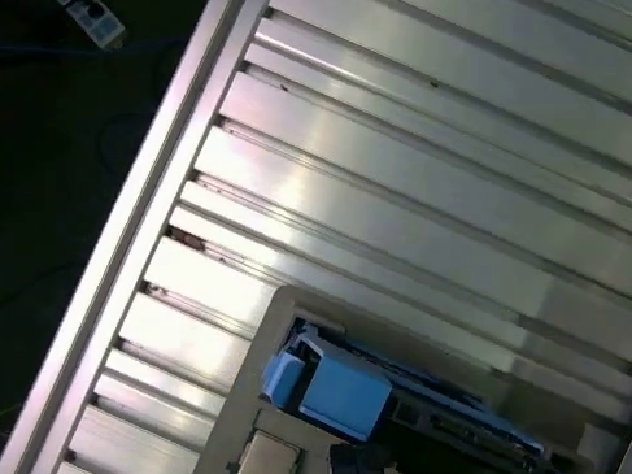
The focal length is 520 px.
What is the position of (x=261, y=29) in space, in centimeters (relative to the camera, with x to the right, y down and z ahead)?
(-3.6, -13.8, 35.4)

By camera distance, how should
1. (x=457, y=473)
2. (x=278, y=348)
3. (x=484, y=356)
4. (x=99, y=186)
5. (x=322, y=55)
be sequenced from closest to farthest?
(x=457, y=473)
(x=278, y=348)
(x=484, y=356)
(x=322, y=55)
(x=99, y=186)

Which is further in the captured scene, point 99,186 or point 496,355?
point 99,186

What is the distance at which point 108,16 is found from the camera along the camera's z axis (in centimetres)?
121.4

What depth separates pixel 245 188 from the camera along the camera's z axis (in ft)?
1.129

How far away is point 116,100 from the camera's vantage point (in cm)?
120.7

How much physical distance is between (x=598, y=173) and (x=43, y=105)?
3.974 ft

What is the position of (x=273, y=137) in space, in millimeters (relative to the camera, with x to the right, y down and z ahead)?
(-28, -66, 348)

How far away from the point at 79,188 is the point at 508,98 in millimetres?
1072

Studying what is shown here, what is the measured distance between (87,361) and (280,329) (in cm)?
12.8

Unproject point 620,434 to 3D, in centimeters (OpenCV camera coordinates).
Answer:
(20.2, 13.0, 32.7)

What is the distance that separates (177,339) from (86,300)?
0.065 m

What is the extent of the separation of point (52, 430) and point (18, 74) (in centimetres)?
113.4

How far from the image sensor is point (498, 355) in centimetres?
33.1

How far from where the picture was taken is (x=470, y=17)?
14.00 inches

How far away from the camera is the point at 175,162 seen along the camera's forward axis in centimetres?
34.4

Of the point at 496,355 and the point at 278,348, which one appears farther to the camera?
the point at 496,355

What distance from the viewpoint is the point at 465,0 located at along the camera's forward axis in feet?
1.171

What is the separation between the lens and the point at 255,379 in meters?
0.321

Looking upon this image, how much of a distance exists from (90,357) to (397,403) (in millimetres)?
235

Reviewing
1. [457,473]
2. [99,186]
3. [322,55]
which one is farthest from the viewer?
[99,186]

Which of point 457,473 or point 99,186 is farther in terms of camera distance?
point 99,186

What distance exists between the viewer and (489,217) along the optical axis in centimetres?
34.1
